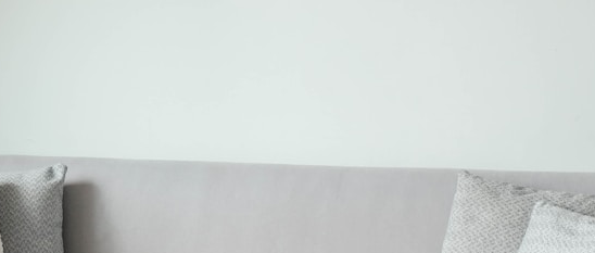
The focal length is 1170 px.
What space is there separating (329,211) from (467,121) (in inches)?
18.3

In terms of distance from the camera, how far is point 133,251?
118 inches

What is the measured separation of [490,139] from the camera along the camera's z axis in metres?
3.08

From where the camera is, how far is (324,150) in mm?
3190

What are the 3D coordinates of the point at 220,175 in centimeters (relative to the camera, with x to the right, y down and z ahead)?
(-20, 13, 302)

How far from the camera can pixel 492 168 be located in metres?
3.07

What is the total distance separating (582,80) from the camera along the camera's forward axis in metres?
3.03

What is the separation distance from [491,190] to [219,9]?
37.8 inches

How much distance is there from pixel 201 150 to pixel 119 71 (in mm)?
333

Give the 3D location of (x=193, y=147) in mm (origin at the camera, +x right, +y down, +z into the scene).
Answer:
(-292, 58, 3271)

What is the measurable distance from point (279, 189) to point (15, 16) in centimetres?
101

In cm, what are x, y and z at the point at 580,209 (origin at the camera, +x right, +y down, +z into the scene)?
(63, 19, 266)

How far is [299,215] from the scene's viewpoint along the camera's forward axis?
9.59 feet

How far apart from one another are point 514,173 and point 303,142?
605mm

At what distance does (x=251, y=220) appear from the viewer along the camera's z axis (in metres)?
2.95

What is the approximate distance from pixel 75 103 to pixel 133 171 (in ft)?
1.28

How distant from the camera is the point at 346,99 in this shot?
3169 mm

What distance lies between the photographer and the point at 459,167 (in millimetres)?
3088
